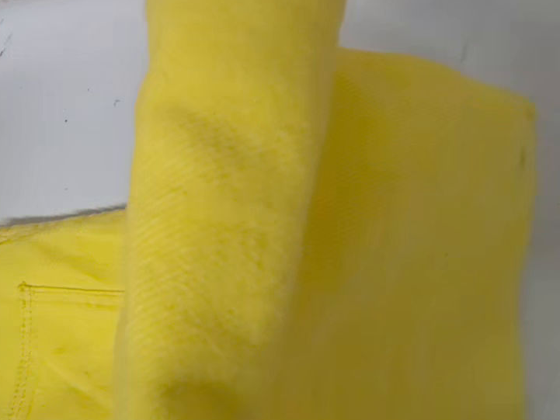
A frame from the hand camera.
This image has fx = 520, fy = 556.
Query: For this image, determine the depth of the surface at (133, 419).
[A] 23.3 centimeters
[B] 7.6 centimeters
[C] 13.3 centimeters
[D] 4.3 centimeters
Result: [B] 7.6 centimeters
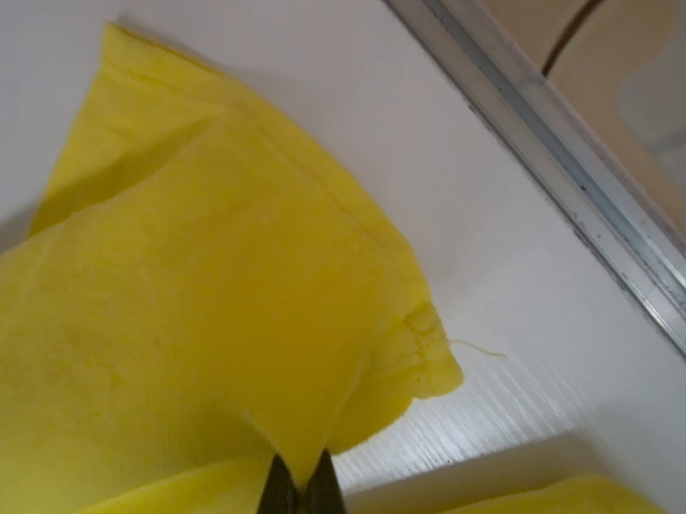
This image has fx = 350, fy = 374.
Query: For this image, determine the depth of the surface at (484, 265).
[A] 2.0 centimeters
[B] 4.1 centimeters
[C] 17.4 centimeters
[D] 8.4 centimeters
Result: [C] 17.4 centimeters
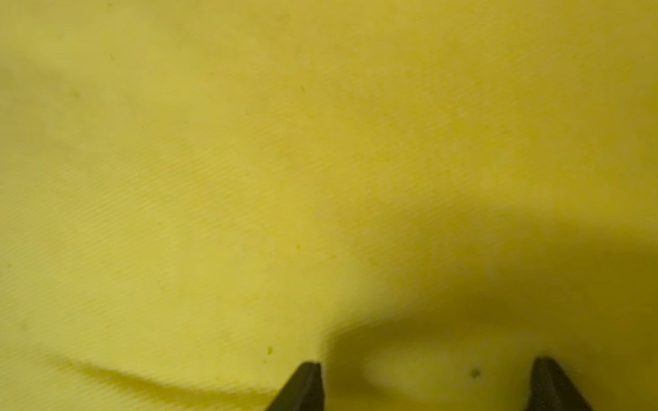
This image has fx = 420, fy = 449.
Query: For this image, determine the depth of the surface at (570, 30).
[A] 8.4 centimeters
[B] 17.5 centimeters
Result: [A] 8.4 centimeters
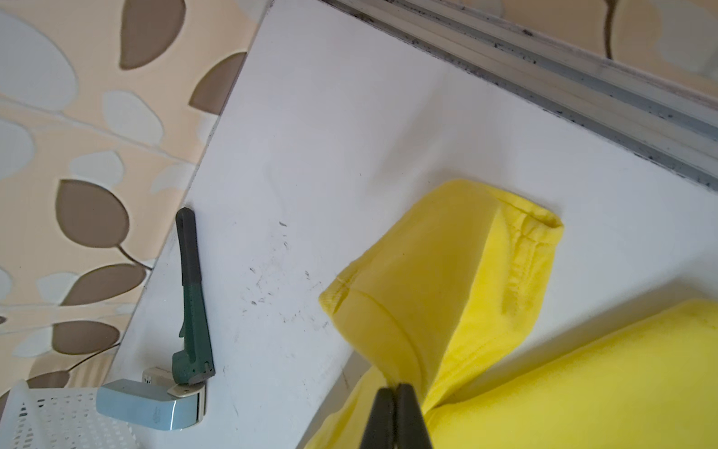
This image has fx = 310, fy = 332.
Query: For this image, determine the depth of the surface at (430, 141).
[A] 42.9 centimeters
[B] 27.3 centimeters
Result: [B] 27.3 centimeters
